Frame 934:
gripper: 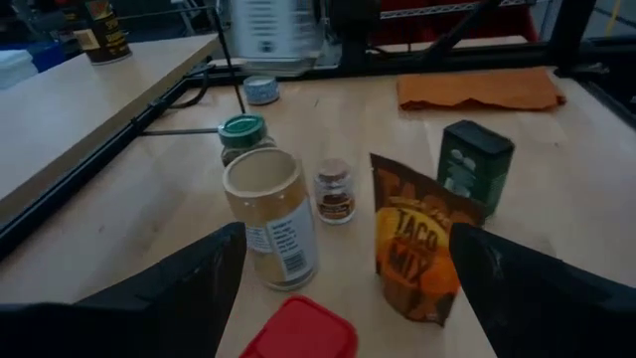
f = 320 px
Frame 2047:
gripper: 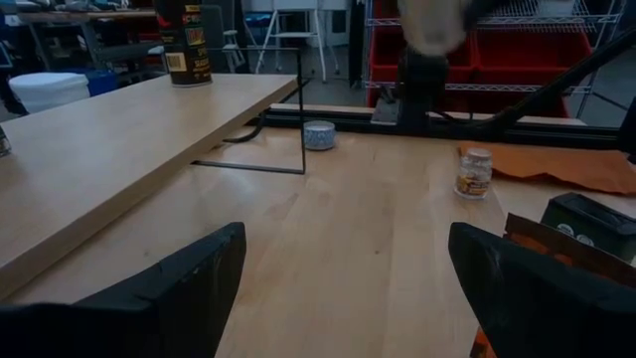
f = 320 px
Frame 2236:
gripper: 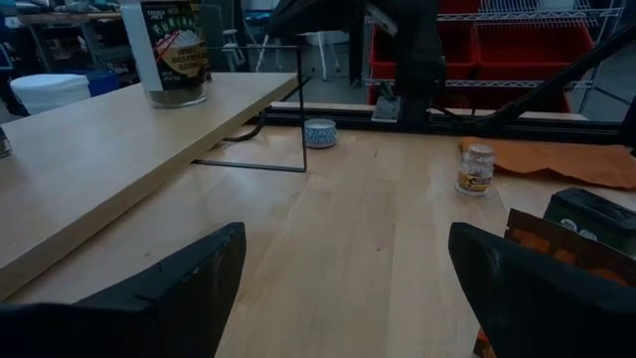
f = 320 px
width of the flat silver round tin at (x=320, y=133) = 5.4 cm.
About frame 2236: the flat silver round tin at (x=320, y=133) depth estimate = 57.3 cm.
